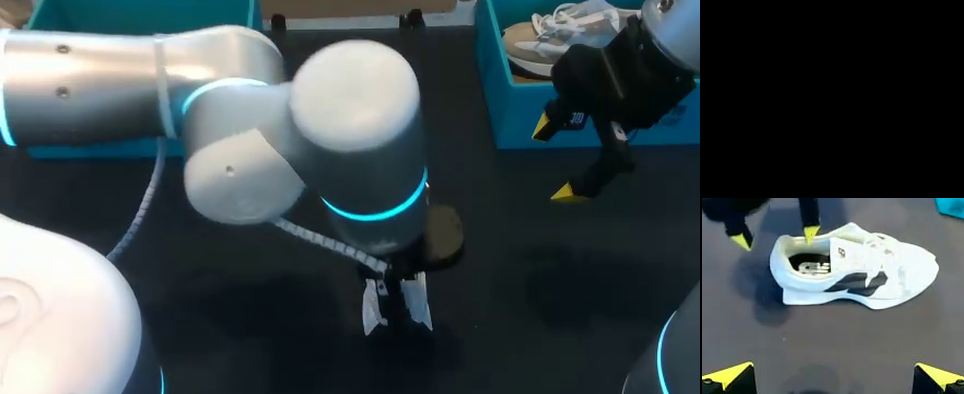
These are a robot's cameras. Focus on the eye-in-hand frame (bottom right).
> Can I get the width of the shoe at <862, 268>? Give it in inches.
about 5.0 inches
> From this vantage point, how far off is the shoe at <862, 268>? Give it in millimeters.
about 319 millimeters
